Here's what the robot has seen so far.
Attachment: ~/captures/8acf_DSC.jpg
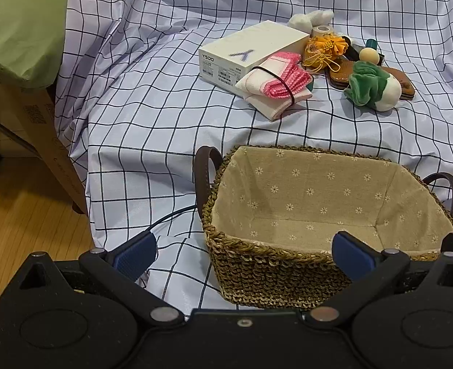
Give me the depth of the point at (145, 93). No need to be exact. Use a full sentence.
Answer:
Looking through the camera, the point at (145, 93) is about 15 inches away.
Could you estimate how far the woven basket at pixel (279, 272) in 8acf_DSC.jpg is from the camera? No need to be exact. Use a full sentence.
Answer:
The camera is separated from the woven basket at pixel (279, 272) in 8acf_DSC.jpg by 7 inches.
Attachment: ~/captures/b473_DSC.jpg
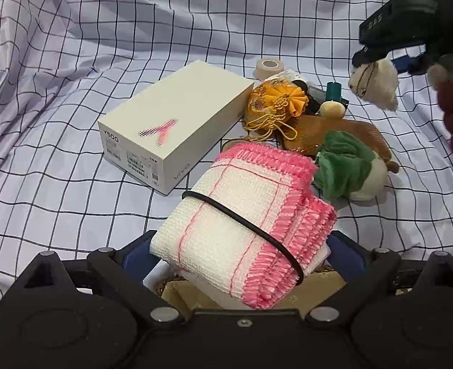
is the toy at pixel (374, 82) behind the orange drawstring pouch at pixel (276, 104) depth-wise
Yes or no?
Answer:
No.
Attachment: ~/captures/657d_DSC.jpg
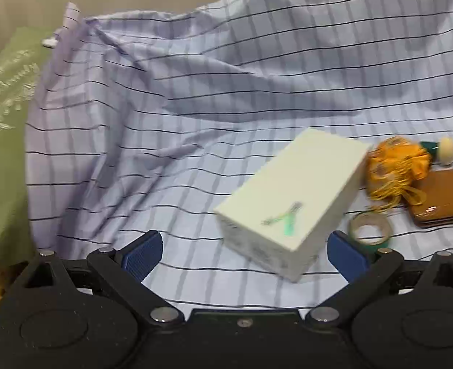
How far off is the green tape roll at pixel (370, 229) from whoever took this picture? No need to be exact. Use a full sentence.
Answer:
From where the picture was taken, the green tape roll at pixel (370, 229) is about 10 inches away.
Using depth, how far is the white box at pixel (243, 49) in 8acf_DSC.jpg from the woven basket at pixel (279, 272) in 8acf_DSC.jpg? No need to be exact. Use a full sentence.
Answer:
The white box at pixel (243, 49) in 8acf_DSC.jpg and the woven basket at pixel (279, 272) in 8acf_DSC.jpg sit about 12 inches from each other.
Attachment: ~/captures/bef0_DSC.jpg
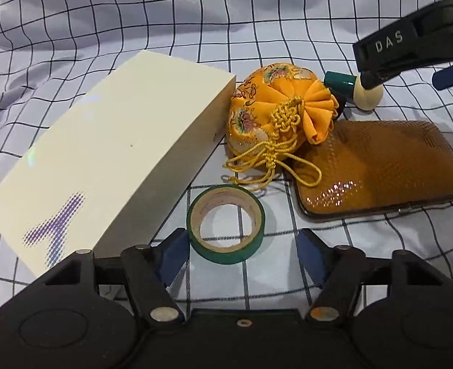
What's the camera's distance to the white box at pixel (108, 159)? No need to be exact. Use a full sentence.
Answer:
By my estimate, the white box at pixel (108, 159) is 6 inches from the camera.
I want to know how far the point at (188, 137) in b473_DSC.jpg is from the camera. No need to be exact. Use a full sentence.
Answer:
The point at (188, 137) in b473_DSC.jpg sits 10 inches from the camera.
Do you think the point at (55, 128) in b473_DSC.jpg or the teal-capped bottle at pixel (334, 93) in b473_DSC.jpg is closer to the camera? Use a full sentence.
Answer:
From the camera's viewpoint, the closer of the point at (55, 128) in b473_DSC.jpg and the teal-capped bottle at pixel (334, 93) in b473_DSC.jpg is the point at (55, 128) in b473_DSC.jpg.
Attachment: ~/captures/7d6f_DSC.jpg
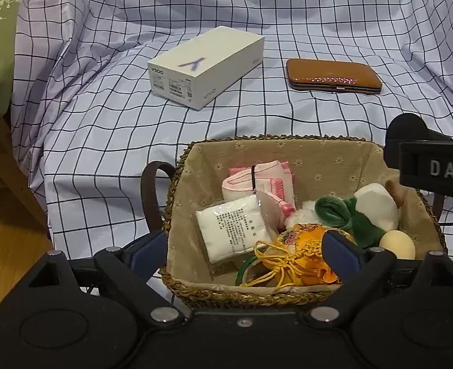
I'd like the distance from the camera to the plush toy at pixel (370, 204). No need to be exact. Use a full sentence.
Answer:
The plush toy at pixel (370, 204) appears at a camera distance of 9 inches.
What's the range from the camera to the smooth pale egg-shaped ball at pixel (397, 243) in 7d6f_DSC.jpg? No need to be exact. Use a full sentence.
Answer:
The camera is separated from the smooth pale egg-shaped ball at pixel (397, 243) in 7d6f_DSC.jpg by 8 inches.
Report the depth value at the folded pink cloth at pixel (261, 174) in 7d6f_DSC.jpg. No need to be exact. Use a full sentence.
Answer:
Seen from the camera, the folded pink cloth at pixel (261, 174) in 7d6f_DSC.jpg lies at a depth of 11 inches.
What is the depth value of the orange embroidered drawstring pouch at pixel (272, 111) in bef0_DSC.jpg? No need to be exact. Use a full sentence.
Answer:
The camera sees the orange embroidered drawstring pouch at pixel (272, 111) in bef0_DSC.jpg at a depth of 6 inches.
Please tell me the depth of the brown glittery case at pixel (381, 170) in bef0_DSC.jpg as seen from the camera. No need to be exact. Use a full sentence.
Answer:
The distance from the camera to the brown glittery case at pixel (381, 170) in bef0_DSC.jpg comes out to 7 inches.
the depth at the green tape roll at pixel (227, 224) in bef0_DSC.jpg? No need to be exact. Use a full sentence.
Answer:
Measured from the camera, the green tape roll at pixel (227, 224) in bef0_DSC.jpg is 7 inches away.
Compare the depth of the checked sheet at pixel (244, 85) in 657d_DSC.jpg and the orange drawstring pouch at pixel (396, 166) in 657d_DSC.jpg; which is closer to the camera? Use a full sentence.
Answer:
In the depth comparison of the checked sheet at pixel (244, 85) in 657d_DSC.jpg and the orange drawstring pouch at pixel (396, 166) in 657d_DSC.jpg, the closer one is the orange drawstring pouch.
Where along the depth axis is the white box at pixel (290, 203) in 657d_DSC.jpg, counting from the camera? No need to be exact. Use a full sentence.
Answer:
From the lens, the white box at pixel (290, 203) in 657d_DSC.jpg is about 10 inches away.
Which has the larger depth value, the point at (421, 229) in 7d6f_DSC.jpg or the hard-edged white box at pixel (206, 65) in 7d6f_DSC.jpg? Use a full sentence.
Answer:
Looking at the point at (421, 229) in 7d6f_DSC.jpg and the hard-edged white box at pixel (206, 65) in 7d6f_DSC.jpg, the one further back is the hard-edged white box at pixel (206, 65) in 7d6f_DSC.jpg.
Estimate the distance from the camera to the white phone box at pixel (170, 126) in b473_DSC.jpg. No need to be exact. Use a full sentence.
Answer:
The distance from the camera to the white phone box at pixel (170, 126) in b473_DSC.jpg is 10 inches.
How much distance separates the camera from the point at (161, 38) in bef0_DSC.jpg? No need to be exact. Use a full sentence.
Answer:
Seen from the camera, the point at (161, 38) in bef0_DSC.jpg lies at a depth of 12 inches.
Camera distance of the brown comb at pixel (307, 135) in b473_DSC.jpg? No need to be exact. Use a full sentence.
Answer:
From where the picture was taken, the brown comb at pixel (307, 135) in b473_DSC.jpg is about 12 inches away.
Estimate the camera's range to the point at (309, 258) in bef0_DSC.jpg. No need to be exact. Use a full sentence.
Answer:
The distance between the lens and the point at (309, 258) in bef0_DSC.jpg is 5 inches.
